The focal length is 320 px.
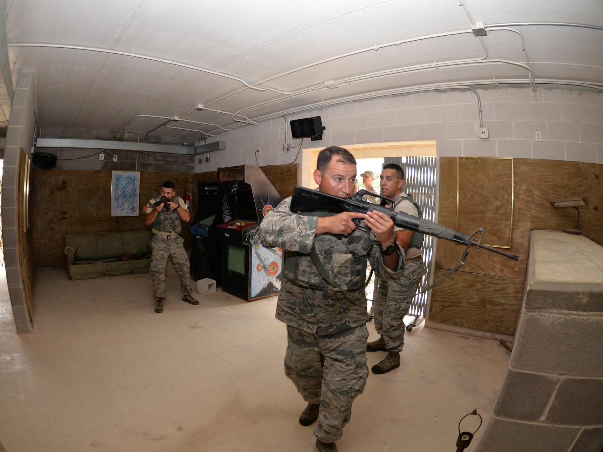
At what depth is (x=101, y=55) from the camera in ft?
10.5

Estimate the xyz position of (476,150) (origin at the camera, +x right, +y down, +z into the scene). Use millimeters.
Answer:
(1972, -853, 3611)

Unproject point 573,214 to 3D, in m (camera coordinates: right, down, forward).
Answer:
(2.80, -0.12, 3.29)

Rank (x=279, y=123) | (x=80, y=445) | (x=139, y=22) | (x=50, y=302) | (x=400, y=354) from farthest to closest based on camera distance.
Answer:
(x=279, y=123) → (x=50, y=302) → (x=400, y=354) → (x=139, y=22) → (x=80, y=445)

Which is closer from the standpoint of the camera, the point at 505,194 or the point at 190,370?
the point at 190,370

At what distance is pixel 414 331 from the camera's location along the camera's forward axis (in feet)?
12.2

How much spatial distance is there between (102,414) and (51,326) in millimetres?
1975

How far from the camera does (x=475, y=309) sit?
143 inches

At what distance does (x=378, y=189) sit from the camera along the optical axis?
6852 mm

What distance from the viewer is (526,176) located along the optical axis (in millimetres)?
3420

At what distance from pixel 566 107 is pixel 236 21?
342 cm

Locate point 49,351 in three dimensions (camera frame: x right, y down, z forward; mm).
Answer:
(-2269, 1128, 2960)

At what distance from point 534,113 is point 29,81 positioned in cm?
537

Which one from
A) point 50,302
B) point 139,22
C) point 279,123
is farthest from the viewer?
point 279,123

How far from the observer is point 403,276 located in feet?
9.20

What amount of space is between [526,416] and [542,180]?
120 inches

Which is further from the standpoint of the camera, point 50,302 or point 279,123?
point 279,123

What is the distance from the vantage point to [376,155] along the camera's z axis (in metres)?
5.76

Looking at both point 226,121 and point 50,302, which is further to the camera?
point 226,121

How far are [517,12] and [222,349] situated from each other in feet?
11.7

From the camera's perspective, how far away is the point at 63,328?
136 inches

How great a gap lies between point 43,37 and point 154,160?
15.8ft

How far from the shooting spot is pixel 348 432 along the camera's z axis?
2.01m
